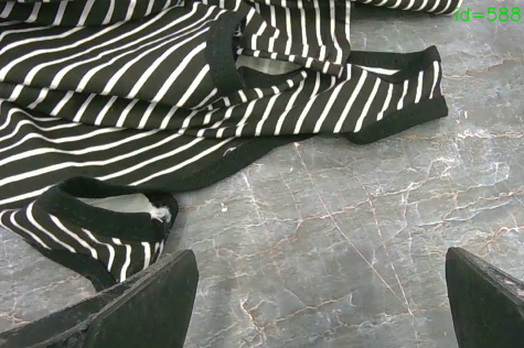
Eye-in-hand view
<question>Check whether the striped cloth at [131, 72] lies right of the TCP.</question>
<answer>no</answer>
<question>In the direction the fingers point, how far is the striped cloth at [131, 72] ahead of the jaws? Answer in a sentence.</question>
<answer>Ignoring sideways offset, the striped cloth at [131, 72] is ahead of the fingertips along the approach axis by 9cm.</answer>
